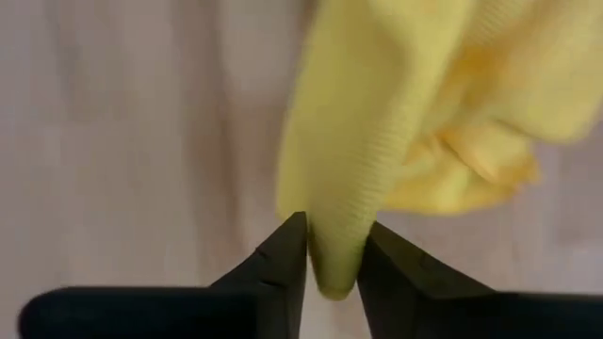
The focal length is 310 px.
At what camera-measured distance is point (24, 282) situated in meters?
0.147

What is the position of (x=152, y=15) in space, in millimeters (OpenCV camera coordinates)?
(-69, -70, 137)

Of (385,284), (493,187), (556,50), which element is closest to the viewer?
(385,284)

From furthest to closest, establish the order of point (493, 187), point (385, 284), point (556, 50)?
point (493, 187)
point (556, 50)
point (385, 284)

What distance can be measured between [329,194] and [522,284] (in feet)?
0.527

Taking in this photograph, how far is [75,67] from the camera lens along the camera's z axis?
13.6 centimetres

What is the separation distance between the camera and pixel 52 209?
0.470 ft

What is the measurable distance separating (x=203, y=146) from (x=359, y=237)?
0.093 m

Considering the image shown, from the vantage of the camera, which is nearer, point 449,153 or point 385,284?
point 385,284

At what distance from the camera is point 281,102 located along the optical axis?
5.86 inches

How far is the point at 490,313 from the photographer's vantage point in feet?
0.132

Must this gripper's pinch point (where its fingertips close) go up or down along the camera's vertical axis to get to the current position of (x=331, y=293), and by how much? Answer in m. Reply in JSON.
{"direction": "down", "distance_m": 0.020}

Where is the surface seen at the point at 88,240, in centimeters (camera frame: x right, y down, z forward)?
(-10.6, 3.4, 14.8)

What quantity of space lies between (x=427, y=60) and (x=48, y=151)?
0.165 meters

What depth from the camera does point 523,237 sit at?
0.178 m

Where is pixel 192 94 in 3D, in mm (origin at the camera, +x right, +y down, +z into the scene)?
(-53, -36, 143)

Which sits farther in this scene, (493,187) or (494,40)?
(493,187)

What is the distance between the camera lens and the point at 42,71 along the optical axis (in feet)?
0.441

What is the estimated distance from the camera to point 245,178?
15.2cm

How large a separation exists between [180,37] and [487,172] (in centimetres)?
15.9

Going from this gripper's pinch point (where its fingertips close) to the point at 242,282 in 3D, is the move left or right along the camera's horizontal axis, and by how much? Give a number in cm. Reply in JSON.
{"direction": "left", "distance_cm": 2.2}

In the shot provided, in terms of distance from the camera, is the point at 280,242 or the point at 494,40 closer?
the point at 280,242

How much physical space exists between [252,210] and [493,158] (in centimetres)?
12.1

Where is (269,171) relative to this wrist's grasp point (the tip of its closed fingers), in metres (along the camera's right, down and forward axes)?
(-0.028, -0.018, 0.044)

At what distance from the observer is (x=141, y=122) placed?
0.468ft

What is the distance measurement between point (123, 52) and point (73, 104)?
0.033 metres

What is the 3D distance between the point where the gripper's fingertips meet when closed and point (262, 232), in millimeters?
60
